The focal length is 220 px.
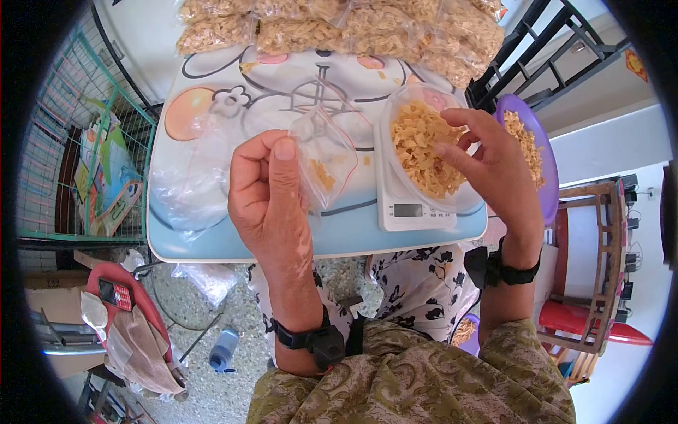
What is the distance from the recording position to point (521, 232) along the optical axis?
16.7cm

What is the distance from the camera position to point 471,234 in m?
0.36

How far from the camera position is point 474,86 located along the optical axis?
1128 mm

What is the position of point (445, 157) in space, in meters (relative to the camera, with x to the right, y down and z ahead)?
(0.105, -0.059, 0.213)

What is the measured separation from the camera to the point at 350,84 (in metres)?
0.31

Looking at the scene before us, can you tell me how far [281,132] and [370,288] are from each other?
78.0 centimetres

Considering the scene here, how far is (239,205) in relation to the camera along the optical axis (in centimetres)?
14.9

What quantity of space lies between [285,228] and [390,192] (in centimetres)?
17.3

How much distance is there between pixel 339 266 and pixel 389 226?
56.7cm

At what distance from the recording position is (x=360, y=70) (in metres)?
0.32

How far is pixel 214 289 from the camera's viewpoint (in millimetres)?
596

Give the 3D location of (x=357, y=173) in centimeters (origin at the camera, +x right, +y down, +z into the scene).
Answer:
(1.4, -5.3, 29.8)

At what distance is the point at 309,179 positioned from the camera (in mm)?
167

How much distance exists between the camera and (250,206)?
6.04 inches

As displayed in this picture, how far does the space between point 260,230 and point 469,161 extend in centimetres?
20.4

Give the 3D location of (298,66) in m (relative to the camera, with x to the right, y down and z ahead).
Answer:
(-0.081, -0.238, 0.291)
